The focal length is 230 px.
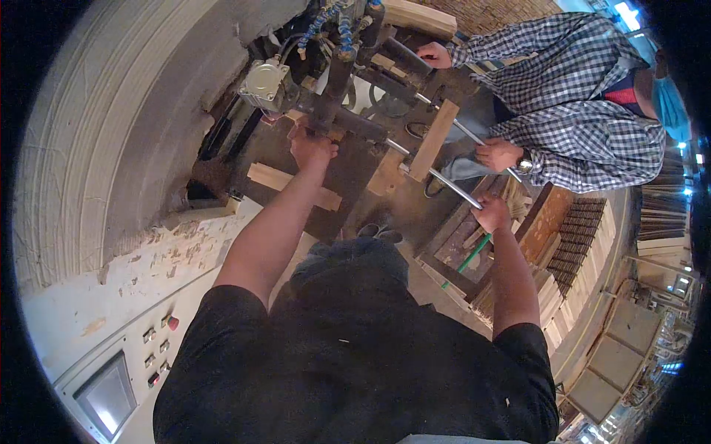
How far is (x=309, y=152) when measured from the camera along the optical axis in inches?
17.72

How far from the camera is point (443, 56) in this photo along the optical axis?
47.5 centimetres

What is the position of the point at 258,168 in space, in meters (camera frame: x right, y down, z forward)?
(-0.252, -0.138, 0.509)

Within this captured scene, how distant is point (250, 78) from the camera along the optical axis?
1.039 feet

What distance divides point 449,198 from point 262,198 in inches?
46.47

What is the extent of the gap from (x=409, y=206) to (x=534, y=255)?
2.747 ft

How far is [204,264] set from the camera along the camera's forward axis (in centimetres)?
52.0

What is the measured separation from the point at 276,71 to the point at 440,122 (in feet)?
1.324

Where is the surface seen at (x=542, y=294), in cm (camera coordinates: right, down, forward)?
(54.5, 21.0, 49.6)

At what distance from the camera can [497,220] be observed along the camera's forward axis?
52.0cm

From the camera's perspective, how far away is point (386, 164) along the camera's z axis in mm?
538

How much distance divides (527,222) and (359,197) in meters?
0.947

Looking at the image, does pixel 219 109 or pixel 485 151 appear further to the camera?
pixel 219 109

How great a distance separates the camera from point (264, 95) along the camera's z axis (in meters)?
0.329

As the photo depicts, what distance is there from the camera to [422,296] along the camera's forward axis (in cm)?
148.4

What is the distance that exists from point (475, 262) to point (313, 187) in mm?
1272

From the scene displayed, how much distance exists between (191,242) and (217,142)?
1.573 feet

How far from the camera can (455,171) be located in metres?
1.225

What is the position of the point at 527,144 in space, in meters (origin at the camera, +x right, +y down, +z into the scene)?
(0.514, -0.246, 0.527)
